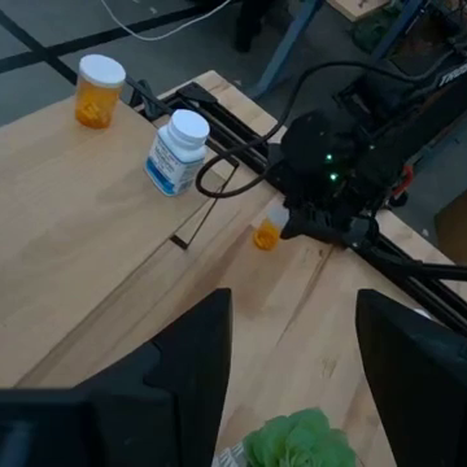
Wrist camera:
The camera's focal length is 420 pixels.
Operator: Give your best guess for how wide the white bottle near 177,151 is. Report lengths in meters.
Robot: 0.055 m.
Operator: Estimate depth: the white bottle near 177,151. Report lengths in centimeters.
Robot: 41.4 cm.
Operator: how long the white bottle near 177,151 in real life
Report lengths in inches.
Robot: 3.6 in.
